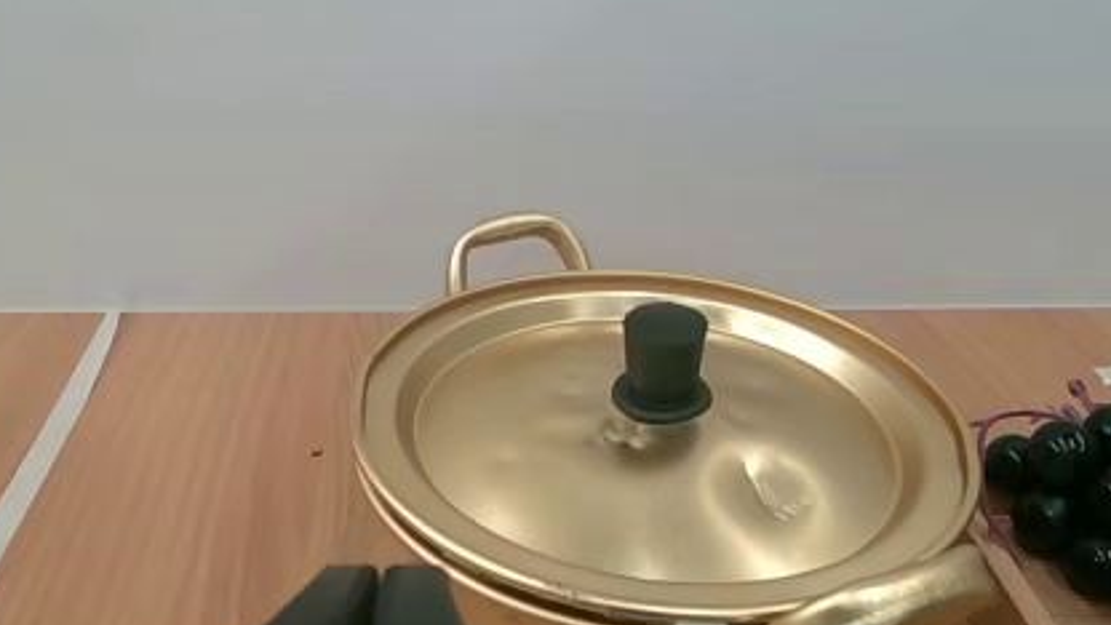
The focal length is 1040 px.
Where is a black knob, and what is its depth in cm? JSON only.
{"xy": [663, 388], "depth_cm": 27.7}
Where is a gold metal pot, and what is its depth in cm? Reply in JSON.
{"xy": [685, 490], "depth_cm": 25.8}
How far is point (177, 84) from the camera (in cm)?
43.8
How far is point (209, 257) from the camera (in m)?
0.479
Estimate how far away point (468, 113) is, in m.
0.450
